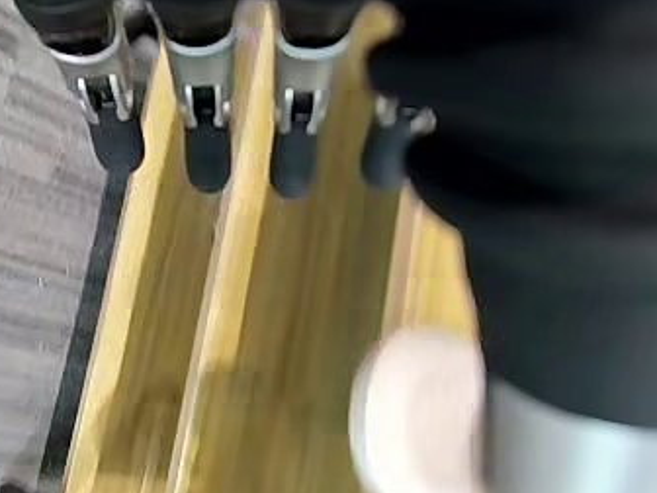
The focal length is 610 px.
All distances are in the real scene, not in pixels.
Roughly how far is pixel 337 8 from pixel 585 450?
69 mm

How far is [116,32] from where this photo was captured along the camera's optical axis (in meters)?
0.12

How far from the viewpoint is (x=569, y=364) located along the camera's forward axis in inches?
2.41

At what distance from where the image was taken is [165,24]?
4.94 inches

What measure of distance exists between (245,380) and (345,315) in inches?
4.70

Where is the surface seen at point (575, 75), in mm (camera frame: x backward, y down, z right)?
(-50, -13, 19)

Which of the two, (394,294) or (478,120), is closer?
(478,120)

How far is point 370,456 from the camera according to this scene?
30.3cm

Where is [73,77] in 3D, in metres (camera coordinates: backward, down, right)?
(-0.137, -0.038, -0.057)

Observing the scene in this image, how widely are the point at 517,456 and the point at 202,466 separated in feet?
1.36

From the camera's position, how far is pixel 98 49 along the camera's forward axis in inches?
5.00

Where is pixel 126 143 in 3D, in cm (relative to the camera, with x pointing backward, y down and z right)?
(-16.4, -2.8, -5.5)

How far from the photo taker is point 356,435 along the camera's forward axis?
30.3 cm

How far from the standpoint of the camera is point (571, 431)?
0.06 metres

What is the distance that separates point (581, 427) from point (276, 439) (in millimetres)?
452

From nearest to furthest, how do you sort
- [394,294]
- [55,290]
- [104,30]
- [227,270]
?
[104,30], [394,294], [227,270], [55,290]

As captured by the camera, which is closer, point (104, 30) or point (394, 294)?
point (104, 30)

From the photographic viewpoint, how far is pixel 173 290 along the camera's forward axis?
64.3 cm

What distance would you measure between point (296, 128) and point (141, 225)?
51.5 cm

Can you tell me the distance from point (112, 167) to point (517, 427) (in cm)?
13.8

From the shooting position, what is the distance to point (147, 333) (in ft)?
2.03

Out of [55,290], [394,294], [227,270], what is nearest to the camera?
[394,294]

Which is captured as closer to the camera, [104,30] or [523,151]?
[523,151]
